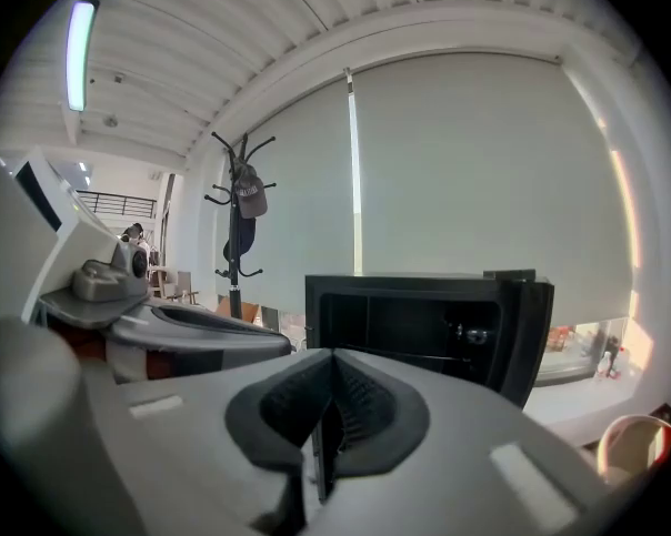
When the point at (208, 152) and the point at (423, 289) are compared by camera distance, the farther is the point at (208, 152).
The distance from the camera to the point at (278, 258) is 115.6 cm.
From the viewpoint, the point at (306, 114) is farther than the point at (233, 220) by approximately 37.2 cm.
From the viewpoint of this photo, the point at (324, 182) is 96.4 cm away.
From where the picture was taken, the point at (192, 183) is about 181.2 cm away.
